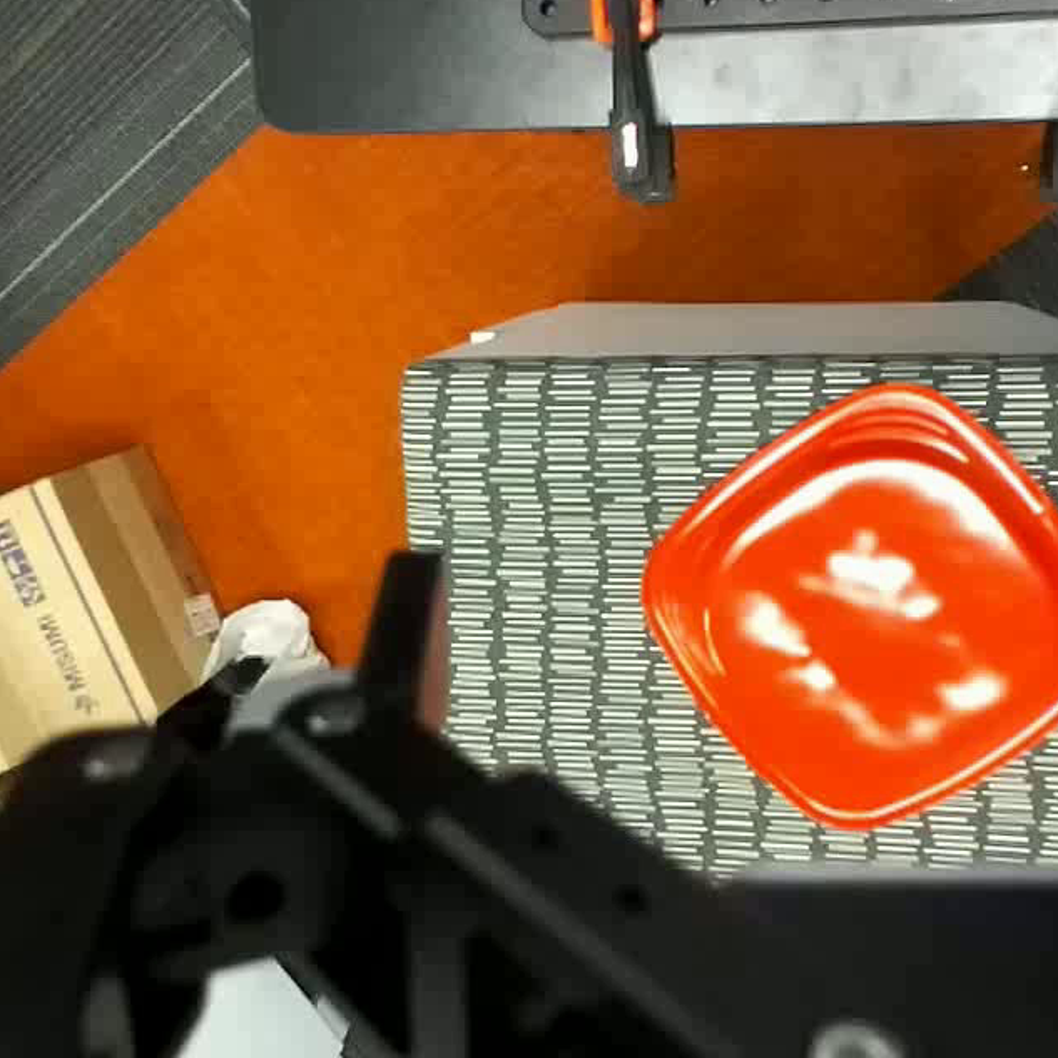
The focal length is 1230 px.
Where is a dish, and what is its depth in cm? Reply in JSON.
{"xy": [881, 609], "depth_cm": 77.8}
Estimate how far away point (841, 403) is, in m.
0.784
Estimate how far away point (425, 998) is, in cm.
9.8
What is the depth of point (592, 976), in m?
0.079
